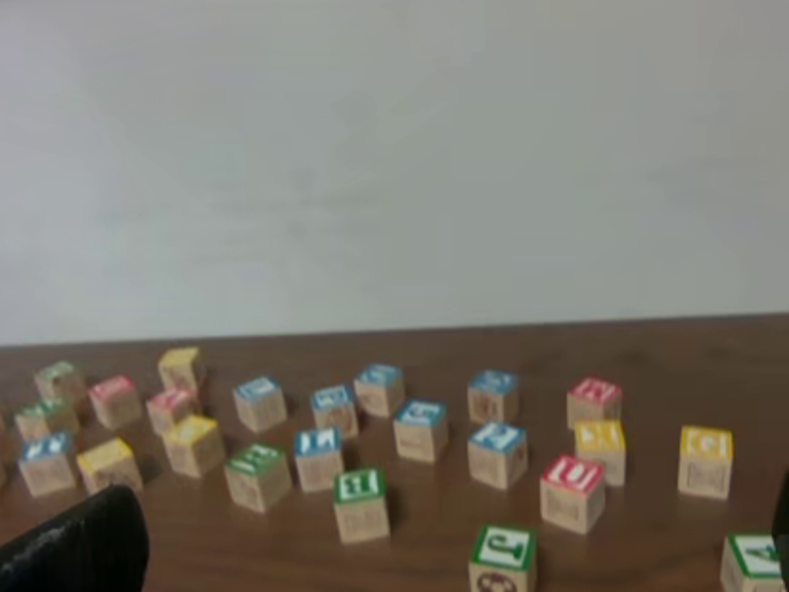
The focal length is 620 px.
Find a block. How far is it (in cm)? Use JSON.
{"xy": [504, 550], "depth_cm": 32.3}
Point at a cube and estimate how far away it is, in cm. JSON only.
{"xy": [705, 466], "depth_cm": 38.1}
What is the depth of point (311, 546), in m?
0.38
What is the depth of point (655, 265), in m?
0.61
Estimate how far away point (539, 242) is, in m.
0.61
